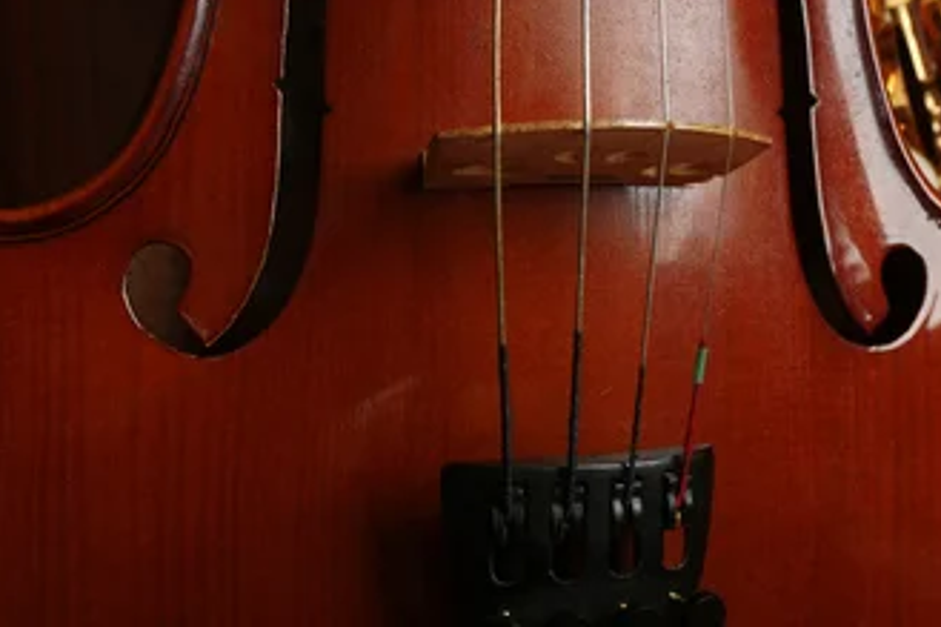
> Need depth of the violin bridge at (604, 156) from the camera. In centimetres, please. A rough figure will do. Just the number.
32
> Need depth of the f-hole at (296, 138) from the camera. In centimetres, please. A rough figure will do. Just the number.
32
> Need depth of the surface at (539, 259) from the camera. In centimetres, please. A rough figure will do. Just the number.
32
